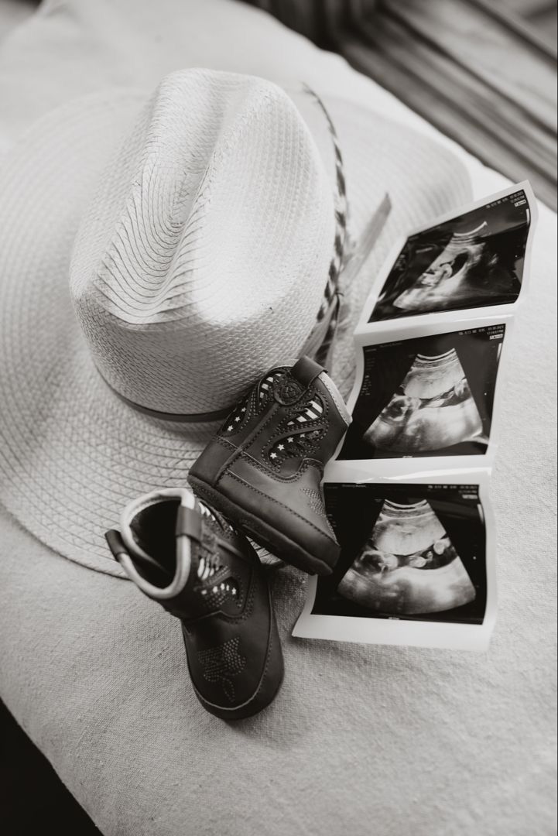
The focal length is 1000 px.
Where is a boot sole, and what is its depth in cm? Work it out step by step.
Position in the image: (263, 531)
Edge pixels: (188, 479), (328, 574)
Apparent span = sqrt((328 - 188)^2 + (574 - 479)^2) = 169 px
Real span ≈ 9.1 cm
Distance = focal length * real span / apparent span = 1000 * 9.1 / 169 = 53.8 cm
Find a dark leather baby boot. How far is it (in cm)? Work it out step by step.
Position in the image: (207, 597)
Edge pixels: (149, 494), (265, 707)
Apparent span = sqrt((265 - 149)^2 + (707 - 494)^2) = 243 px
Real span ≈ 12.6 cm
Distance = focal length * real span / apparent span = 1000 * 12.6 / 243 = 51.9 cm
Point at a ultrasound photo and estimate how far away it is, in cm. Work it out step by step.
Position in the image: (407, 553)
Edge pixels: (341, 550), (485, 555)
Apparent span = sqrt((485 - 341)^2 + (555 - 550)^2) = 144 px
Real span ≈ 8.0 cm
Distance = focal length * real span / apparent span = 1000 * 8.0 / 144 = 55.6 cm
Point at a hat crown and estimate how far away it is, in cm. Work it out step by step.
Position in the image: (206, 243)
Edge pixels: (158, 409), (251, 77)
Apparent span = sqrt((251 - 158)^2 + (409 - 77)^2) = 345 px
Real span ≈ 19.3 cm
Distance = focal length * real span / apparent span = 1000 * 19.3 / 345 = 55.9 cm
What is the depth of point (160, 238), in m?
0.56
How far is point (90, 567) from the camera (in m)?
0.60
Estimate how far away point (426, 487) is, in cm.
55.8
